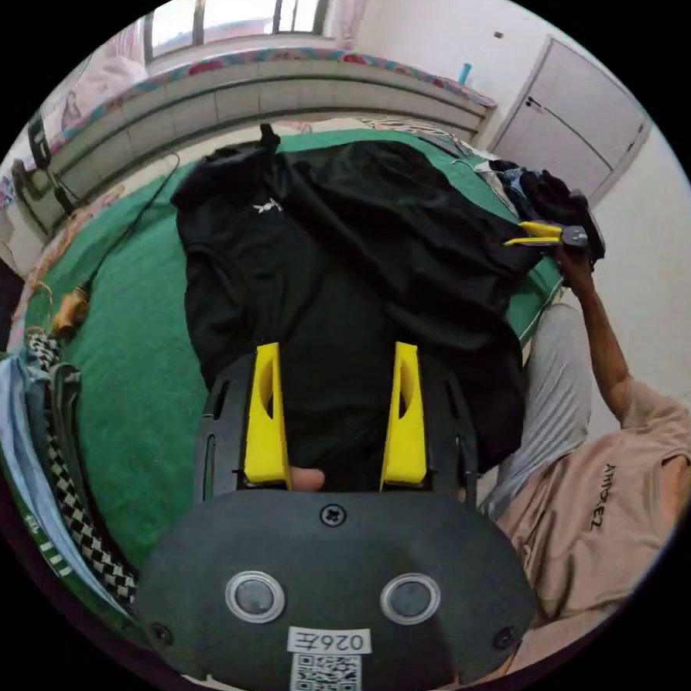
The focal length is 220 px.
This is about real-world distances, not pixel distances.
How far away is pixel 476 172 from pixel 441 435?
2.958 ft

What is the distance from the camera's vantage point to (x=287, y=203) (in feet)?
0.96

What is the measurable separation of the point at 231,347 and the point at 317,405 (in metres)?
0.11

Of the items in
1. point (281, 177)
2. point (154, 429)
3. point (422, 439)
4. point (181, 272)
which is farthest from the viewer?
point (281, 177)

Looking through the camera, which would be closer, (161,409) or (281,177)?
(161,409)

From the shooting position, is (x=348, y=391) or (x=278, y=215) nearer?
(x=348, y=391)

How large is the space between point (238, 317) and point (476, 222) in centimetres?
48.8

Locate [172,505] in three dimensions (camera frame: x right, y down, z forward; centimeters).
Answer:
(-19.4, 18.0, 15.3)

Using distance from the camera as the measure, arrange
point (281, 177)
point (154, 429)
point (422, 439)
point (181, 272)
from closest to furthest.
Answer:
point (422, 439), point (154, 429), point (181, 272), point (281, 177)

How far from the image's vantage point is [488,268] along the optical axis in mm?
321

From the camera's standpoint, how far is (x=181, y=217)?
0.26 meters

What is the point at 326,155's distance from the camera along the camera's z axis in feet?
1.22

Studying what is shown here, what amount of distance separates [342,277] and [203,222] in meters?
0.23

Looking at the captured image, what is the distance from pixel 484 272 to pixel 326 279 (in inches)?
10.83

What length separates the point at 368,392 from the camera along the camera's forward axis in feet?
0.73

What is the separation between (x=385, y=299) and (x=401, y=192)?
26.7 cm

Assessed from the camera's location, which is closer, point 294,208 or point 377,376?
point 377,376

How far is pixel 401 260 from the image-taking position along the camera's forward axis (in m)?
0.30

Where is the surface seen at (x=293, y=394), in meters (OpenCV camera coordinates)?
(-0.052, 0.049, 0.210)

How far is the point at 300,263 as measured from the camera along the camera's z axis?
0.880ft

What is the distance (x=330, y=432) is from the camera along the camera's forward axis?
20.6 centimetres

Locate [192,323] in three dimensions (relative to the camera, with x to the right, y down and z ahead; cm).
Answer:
(-17.7, -2.6, 21.3)

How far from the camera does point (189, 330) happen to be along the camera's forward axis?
211mm
